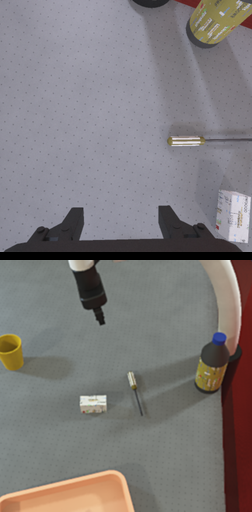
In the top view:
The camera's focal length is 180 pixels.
I want to know how far the box at (233, 216) is from the screwdriver at (198, 140).
A) 0.043 m
B) 0.112 m
C) 0.069 m
D) 0.026 m
B
What is the direct line distance between the spot at pixel (203, 160) and the spot at pixel (154, 235)?
A) 0.702 m
B) 0.137 m
C) 0.236 m
D) 0.407 m
B
Measure the straight-line distance from the spot at pixel (88, 87) to the spot at pixel (34, 115).
A) 0.092 m
B) 0.031 m
C) 0.053 m
D) 0.159 m
A
What's the camera's distance to the box at (233, 216)?
A) 0.261 m
B) 0.132 m
A
From the viewpoint of this shot, is the screwdriver at (198, 140) under 0.2 m away?
A) Yes
B) No
B
